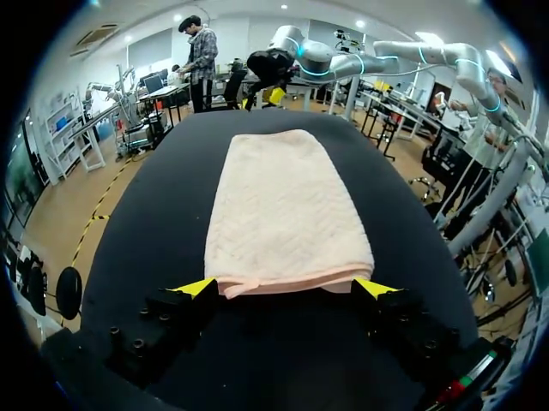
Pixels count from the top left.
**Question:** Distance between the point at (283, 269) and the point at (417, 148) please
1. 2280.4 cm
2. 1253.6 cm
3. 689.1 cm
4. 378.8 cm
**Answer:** 4.

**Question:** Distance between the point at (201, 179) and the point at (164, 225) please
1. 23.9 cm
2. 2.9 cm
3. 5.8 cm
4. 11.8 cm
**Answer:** 4.

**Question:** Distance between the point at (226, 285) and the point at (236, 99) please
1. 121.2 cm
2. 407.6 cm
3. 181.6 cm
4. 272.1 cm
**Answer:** 3.

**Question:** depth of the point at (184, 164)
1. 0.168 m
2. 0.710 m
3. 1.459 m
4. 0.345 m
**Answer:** 4.

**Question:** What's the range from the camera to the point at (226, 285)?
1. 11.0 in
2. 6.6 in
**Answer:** 2.

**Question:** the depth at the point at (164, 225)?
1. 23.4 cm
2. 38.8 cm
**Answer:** 1.

